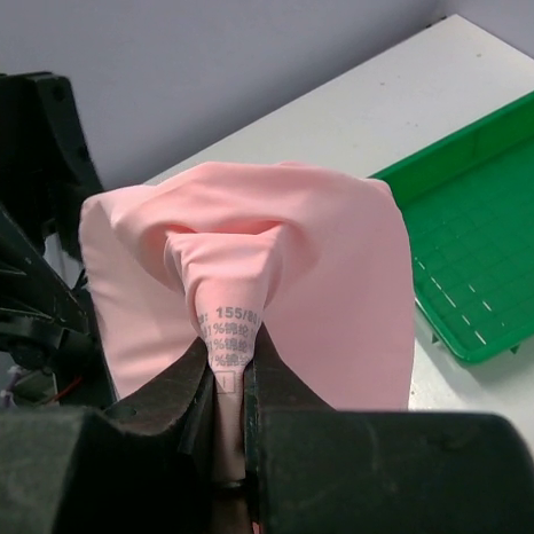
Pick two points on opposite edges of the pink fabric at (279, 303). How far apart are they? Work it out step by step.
Physical size ≈ 13.7 cm
Endpoints: (106, 354), (411, 266)
Apparent size = √((411 − 106)² + (354 − 266)²) = 317 px
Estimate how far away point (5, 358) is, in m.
0.64
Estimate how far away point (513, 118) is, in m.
0.54
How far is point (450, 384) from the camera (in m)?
0.45
